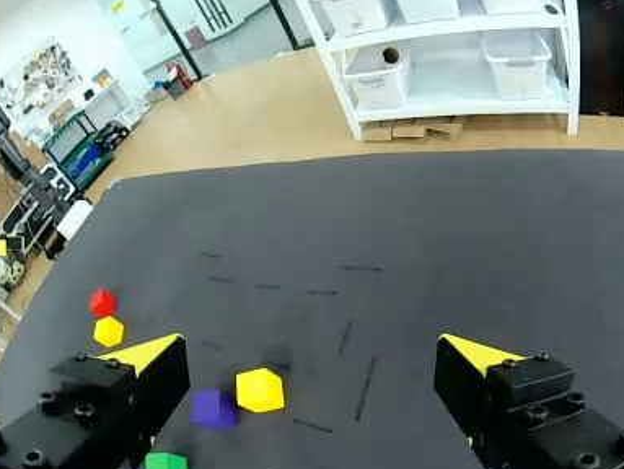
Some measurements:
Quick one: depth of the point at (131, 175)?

10.3 ft

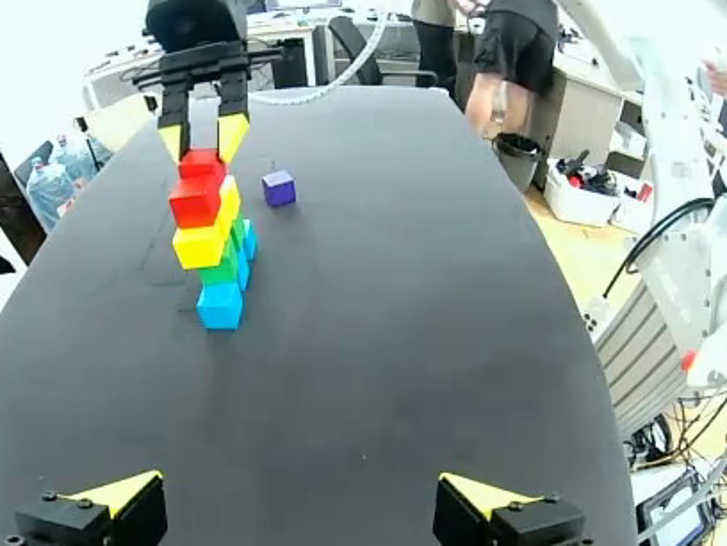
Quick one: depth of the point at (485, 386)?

0.9 ft

